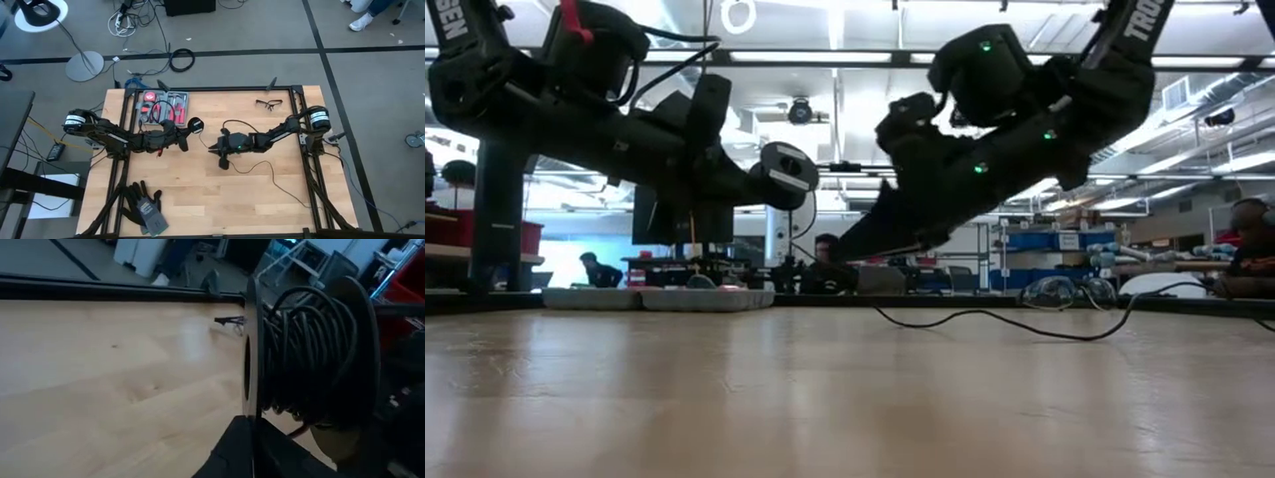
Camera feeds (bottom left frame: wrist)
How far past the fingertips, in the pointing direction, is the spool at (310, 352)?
Roughly 0.3 in ahead of the tips.
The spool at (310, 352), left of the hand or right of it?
My answer: right.
